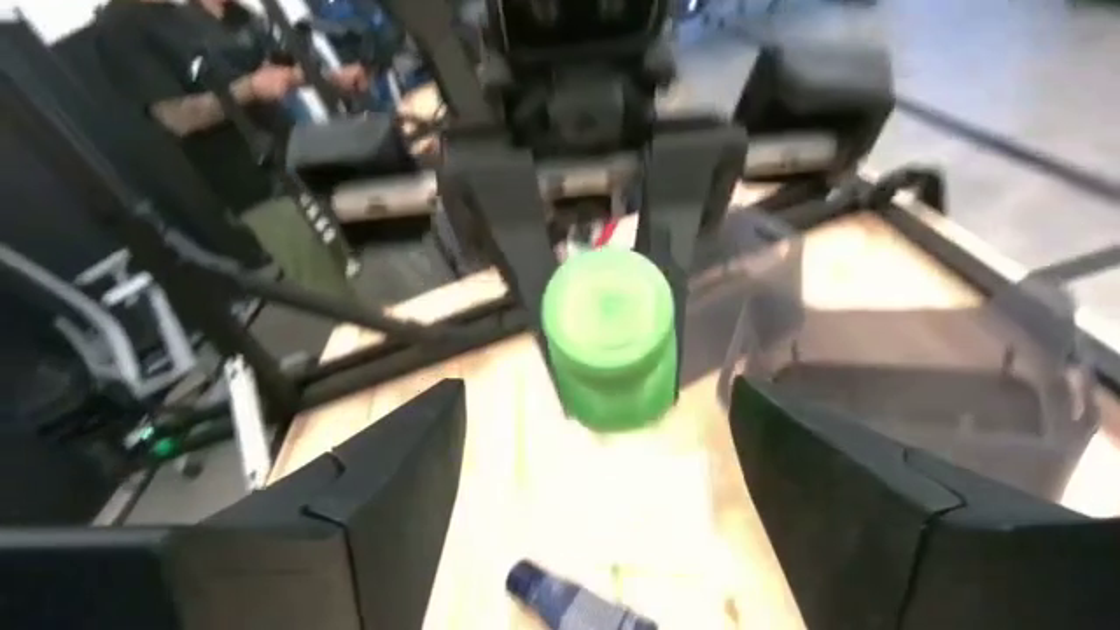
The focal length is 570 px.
Q: Please report the distance between the lens and the green bottle seen at (608, 294). Measure in centimetres.
A: 9.2 cm or so.
Q: Let's figure out how wide the green bottle seen at (608, 294) is. Measure in centimetres.
A: It's about 2.0 cm across.
